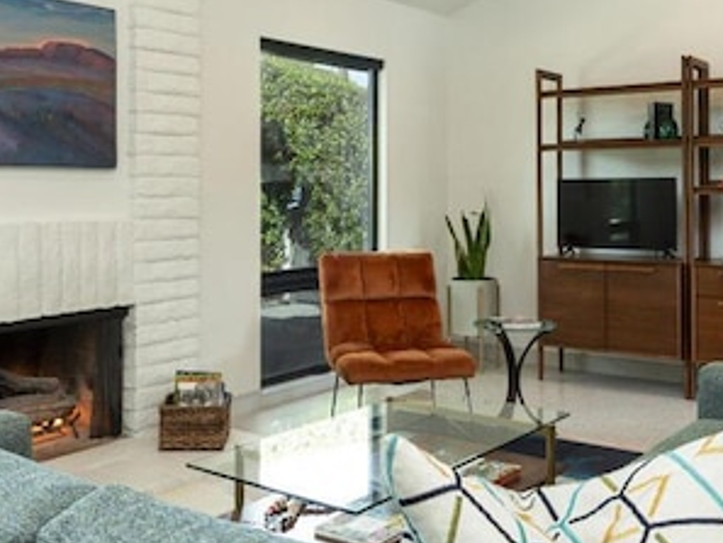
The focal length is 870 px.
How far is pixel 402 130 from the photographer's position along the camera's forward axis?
5.92 metres

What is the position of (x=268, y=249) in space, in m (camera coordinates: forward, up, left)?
(5.10, 0.14, 0.54)

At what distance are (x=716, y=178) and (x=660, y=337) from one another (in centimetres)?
104

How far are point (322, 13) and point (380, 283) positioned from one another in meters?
1.72

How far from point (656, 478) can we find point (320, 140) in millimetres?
4458

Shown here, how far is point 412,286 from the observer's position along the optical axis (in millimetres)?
4907

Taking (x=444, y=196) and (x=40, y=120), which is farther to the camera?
(x=444, y=196)

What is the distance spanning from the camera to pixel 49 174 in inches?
153

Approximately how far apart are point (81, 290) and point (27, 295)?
0.86 feet

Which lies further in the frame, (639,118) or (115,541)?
(639,118)

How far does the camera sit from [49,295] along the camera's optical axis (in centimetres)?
387

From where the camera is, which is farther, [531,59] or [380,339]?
[531,59]

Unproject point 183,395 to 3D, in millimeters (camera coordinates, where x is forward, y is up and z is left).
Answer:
(4124, -561, 819)

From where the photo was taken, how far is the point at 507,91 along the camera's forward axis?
601 centimetres

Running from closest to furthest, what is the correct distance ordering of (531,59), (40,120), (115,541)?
1. (115,541)
2. (40,120)
3. (531,59)

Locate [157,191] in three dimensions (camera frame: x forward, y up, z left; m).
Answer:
(4.25, 0.40, 1.00)

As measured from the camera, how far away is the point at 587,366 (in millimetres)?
5842

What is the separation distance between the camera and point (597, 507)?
118 cm

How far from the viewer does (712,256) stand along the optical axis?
5.29 m

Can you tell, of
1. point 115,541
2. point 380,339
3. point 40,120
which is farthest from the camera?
point 380,339

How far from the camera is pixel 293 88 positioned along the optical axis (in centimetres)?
519

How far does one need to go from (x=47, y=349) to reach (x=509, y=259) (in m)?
3.16

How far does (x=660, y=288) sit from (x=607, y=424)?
98 cm
